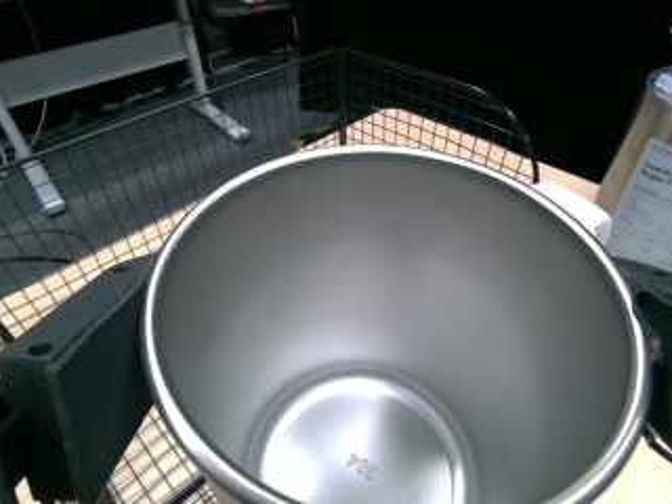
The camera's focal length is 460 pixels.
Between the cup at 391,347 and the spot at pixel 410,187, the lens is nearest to the spot at pixel 410,187.
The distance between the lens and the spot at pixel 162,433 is 0.31 m.
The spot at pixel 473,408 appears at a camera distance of 0.11 m.
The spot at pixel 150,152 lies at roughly 1.87 m from the camera.
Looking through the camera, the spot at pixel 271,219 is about 0.11 m away.
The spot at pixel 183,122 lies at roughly 2.07 m from the camera.
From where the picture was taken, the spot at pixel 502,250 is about 0.10 m away.
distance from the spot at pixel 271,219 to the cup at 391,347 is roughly 0.05 m
